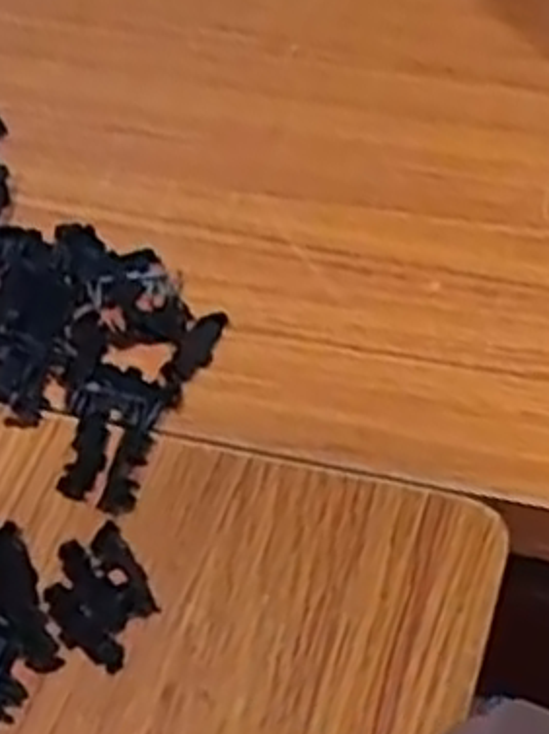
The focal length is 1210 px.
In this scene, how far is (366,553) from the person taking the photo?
39.0 centimetres

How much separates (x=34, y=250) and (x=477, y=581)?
8.45 inches

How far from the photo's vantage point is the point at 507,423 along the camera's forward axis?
1.393ft

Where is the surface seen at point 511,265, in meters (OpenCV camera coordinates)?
(0.092, -0.038, 0.479)

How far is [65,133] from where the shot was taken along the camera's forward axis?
54.6cm

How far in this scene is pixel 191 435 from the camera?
430 millimetres

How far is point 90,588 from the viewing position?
0.382 metres

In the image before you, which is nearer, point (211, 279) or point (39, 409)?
point (39, 409)

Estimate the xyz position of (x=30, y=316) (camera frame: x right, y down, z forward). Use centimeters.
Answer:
(-8.8, -1.7, 45.8)

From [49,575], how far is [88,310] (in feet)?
0.384

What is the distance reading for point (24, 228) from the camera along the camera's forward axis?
499mm

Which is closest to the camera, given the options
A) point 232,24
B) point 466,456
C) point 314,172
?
point 466,456

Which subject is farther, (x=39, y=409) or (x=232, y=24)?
(x=232, y=24)

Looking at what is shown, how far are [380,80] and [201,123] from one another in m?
0.081

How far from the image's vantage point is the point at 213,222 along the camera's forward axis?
0.508 meters

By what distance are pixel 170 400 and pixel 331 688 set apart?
127 millimetres

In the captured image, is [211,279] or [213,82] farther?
[213,82]

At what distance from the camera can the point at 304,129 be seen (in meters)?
0.548

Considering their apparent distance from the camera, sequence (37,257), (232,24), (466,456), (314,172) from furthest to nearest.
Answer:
(232,24) → (314,172) → (37,257) → (466,456)

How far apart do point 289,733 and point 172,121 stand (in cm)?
30.3

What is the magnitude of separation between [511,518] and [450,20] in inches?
10.74

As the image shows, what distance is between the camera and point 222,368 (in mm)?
451

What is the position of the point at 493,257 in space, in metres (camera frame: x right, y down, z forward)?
(0.086, -0.042, 0.483)
